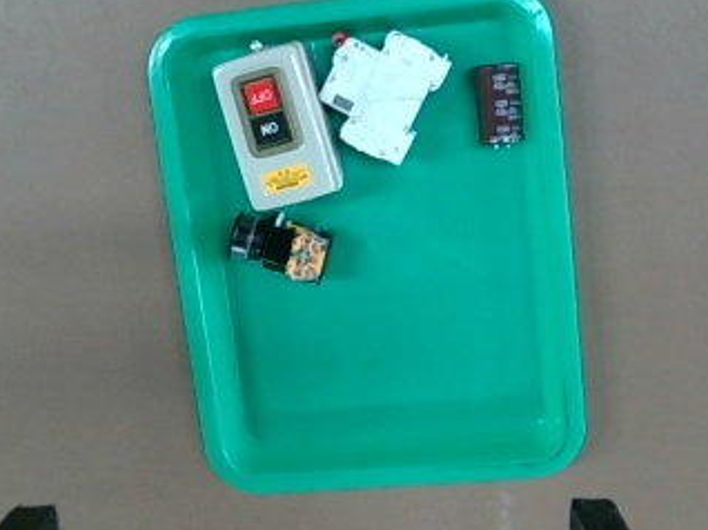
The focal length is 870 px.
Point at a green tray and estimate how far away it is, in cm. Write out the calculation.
Position in the image: (424, 366)
Edge pixels: (177, 263), (569, 222)
Size in pixels = sqrt((569 - 177)^2 + (263 - 222)^2) = 394 px
Actual size ≈ 26.2 cm
Depth = focal length * actual size / size in pixels = 870 * 26.2 / 394 = 57.9 cm
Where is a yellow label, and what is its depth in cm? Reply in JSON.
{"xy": [290, 177], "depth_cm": 54.6}
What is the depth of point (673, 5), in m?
0.553
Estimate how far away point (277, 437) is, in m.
0.624
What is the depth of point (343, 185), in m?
0.592
